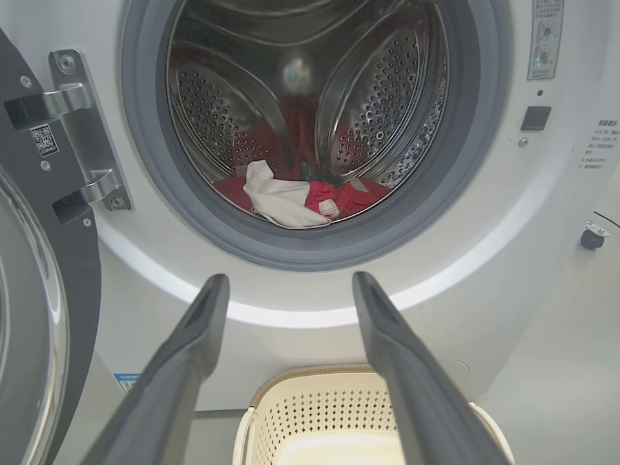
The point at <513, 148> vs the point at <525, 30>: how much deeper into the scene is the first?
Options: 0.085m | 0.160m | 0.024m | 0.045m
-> 0.045m
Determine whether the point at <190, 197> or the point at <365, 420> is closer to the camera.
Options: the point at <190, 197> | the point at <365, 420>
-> the point at <190, 197>
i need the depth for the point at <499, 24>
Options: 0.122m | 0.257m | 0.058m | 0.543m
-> 0.257m
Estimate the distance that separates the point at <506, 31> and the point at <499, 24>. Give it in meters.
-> 0.009m.
